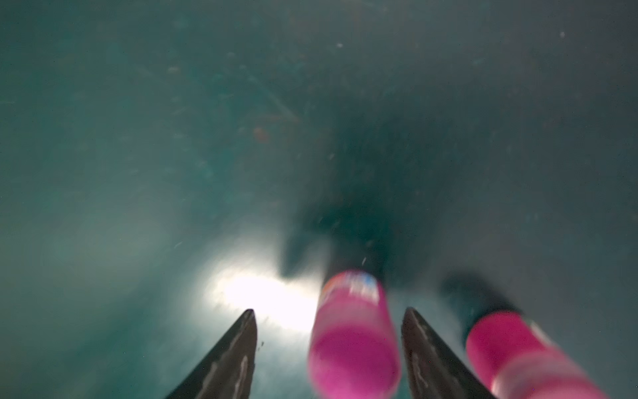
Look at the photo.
For the pink paint jar at pixel (353, 331), what's the left/right correction for the gripper? -> right by 0.4 inches
What is the depth value of the pink paint jar at pixel (353, 331)? -> 3.0 inches
